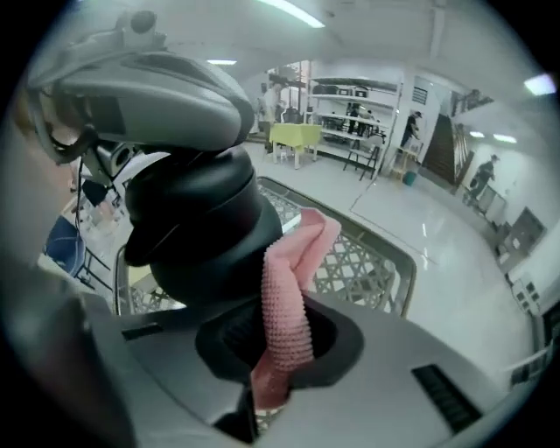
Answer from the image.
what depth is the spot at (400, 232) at 4.0 feet.
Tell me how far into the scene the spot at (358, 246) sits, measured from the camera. 1.0 feet.
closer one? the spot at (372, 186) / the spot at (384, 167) The spot at (372, 186).
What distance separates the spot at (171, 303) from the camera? 0.6 feet.
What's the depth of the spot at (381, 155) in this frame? 6.6 feet.
